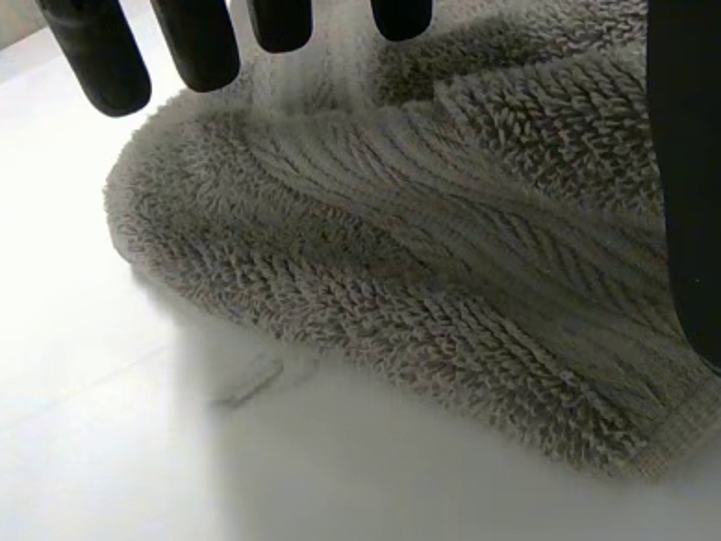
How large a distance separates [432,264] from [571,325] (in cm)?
3.1

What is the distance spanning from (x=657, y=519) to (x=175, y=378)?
117mm

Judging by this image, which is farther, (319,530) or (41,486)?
(41,486)

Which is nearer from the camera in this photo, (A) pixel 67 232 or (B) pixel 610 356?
(B) pixel 610 356

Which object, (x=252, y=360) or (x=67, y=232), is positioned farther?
(x=67, y=232)

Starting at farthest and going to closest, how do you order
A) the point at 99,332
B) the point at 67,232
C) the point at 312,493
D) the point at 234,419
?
the point at 67,232
the point at 99,332
the point at 234,419
the point at 312,493

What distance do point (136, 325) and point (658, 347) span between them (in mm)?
144

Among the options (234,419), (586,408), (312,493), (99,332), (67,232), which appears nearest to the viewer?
(586,408)

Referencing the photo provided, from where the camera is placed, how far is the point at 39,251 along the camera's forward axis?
27.6cm

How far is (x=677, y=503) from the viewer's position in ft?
0.338

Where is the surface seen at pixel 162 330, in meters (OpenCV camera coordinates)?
(-0.053, 0.016, 0.199)

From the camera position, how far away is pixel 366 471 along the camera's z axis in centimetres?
13.2

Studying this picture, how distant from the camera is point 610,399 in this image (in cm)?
11.3

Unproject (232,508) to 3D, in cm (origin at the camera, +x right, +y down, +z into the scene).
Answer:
(-2.4, 4.5, 14.1)

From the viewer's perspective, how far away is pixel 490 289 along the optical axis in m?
0.133

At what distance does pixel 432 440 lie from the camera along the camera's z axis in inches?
5.16

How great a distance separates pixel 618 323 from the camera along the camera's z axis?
0.392 feet

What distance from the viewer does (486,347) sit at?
12.5cm

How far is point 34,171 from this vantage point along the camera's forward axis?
0.349 meters

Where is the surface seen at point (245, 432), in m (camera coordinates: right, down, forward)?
(-0.024, 0.034, 0.155)
